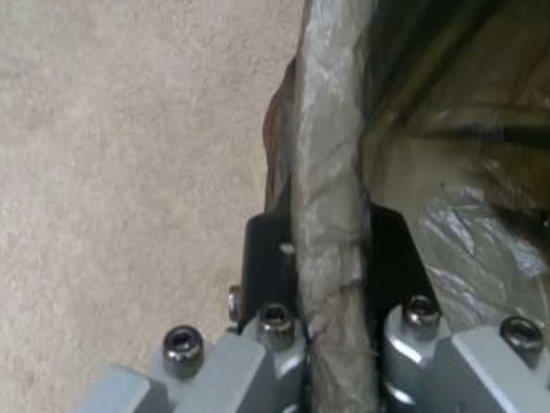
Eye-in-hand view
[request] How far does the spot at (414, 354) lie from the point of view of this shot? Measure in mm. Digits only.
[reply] 93
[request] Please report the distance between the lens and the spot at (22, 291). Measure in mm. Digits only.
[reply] 309
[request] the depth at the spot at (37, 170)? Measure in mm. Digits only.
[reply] 335
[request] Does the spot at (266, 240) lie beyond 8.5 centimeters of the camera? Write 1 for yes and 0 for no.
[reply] 1
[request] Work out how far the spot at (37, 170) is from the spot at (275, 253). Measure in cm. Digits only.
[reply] 28.5
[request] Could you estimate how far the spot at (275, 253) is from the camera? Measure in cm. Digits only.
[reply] 11.4
